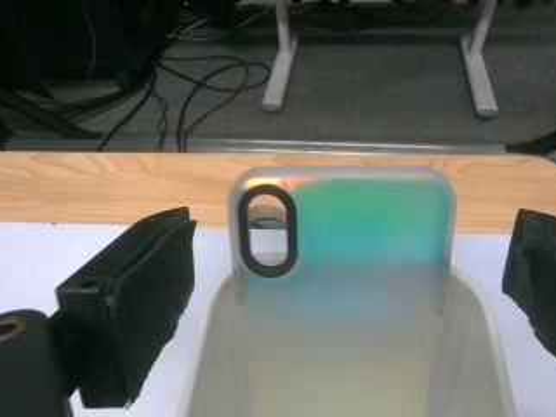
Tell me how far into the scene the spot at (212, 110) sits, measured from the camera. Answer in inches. 56 in
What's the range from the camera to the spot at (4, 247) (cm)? 29 cm
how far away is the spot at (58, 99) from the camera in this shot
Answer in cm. 150 cm
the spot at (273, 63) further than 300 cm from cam no
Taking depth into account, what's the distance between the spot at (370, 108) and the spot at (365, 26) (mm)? 594 mm
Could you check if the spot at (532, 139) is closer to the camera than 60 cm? no
